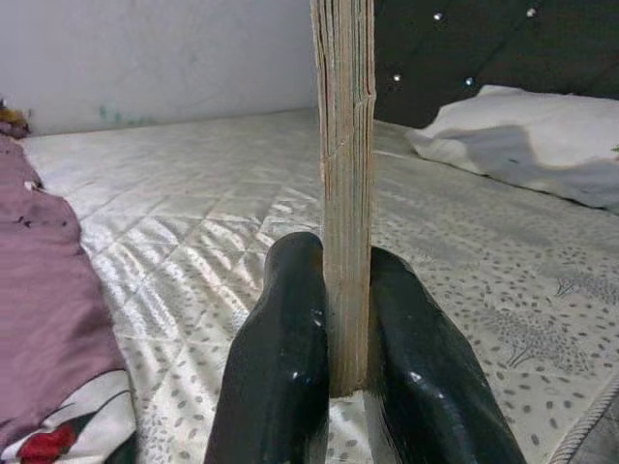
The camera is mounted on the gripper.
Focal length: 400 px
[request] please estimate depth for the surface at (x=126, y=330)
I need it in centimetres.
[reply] 41.1 centimetres
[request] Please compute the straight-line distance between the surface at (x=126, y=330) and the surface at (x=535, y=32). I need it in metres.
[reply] 1.190 metres
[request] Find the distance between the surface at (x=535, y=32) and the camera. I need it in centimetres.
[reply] 104.3 centimetres
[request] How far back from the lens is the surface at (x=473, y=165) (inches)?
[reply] 37.4 inches
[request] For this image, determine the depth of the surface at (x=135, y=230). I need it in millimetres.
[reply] 615 millimetres
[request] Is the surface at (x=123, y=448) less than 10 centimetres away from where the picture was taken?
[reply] no
